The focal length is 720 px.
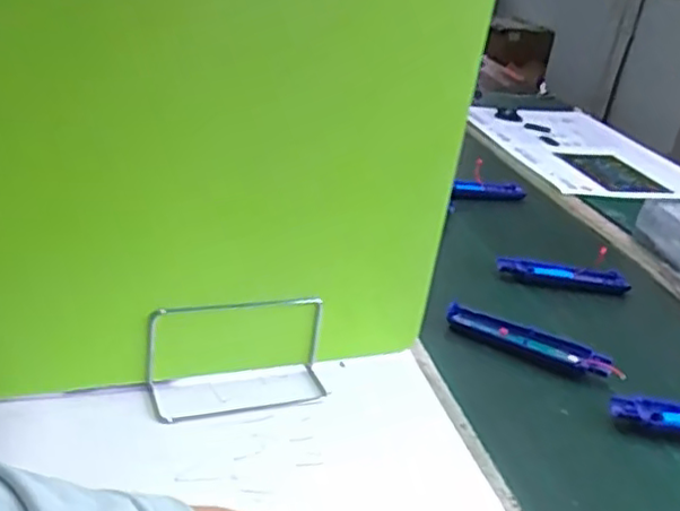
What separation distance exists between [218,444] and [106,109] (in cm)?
30.5

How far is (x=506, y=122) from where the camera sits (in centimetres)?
169.1

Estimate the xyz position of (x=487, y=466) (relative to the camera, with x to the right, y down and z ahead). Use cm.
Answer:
(12.0, 17.1, 59.0)

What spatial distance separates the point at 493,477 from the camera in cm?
57.6

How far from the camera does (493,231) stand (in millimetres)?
1208

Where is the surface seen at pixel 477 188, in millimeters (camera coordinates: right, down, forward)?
(229, -112, 1210)

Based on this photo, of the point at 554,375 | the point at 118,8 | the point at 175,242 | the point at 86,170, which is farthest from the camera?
the point at 554,375

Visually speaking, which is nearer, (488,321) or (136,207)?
(136,207)

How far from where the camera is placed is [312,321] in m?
0.660

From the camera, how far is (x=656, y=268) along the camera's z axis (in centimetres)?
99.8

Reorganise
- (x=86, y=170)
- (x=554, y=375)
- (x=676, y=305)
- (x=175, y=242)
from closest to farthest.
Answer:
(x=86, y=170) → (x=175, y=242) → (x=554, y=375) → (x=676, y=305)

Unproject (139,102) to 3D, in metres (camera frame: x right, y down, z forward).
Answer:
(-0.101, -0.077, 0.364)

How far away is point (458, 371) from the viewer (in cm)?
74.5

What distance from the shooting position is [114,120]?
40.1 centimetres

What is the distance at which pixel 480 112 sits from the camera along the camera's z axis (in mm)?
1706

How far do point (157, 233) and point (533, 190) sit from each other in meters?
0.866

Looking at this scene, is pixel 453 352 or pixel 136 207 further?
pixel 453 352

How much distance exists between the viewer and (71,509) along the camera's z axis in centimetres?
24.8

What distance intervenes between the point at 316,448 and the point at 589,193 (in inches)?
34.72

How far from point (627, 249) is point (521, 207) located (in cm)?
21.1

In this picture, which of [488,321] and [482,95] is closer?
[488,321]

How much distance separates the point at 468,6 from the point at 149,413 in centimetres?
39.9

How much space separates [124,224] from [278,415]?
0.683 ft
